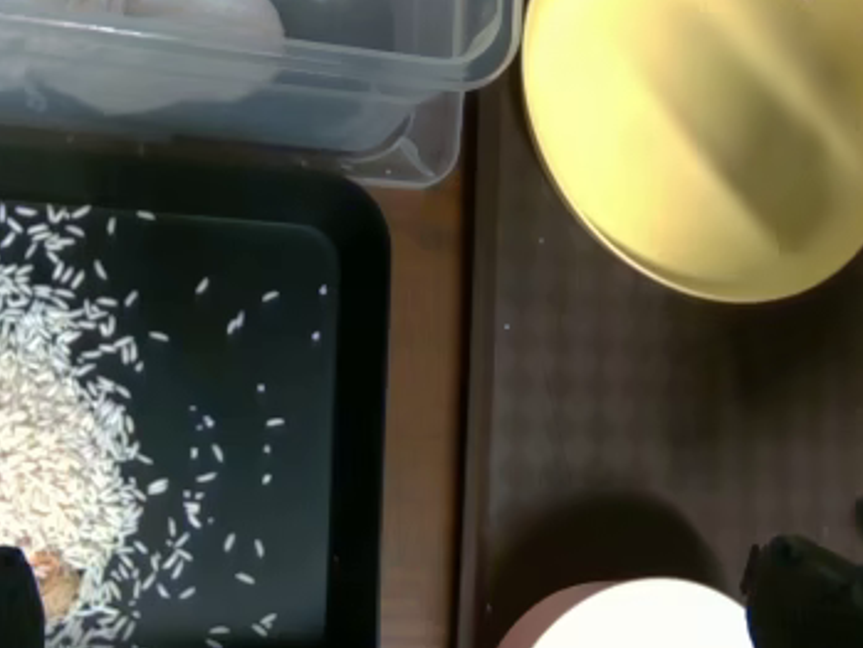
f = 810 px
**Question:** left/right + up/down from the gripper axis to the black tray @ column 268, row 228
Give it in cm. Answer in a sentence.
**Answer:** The in-plane displacement from the gripper axis to the black tray @ column 268, row 228 amounts to 4 cm to the left and 4 cm down.

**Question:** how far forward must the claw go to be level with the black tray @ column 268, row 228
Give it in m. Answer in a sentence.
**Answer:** Projected onto the approach axis, the distance from the fingertips to the black tray @ column 268, row 228 comes to 0.22 m.

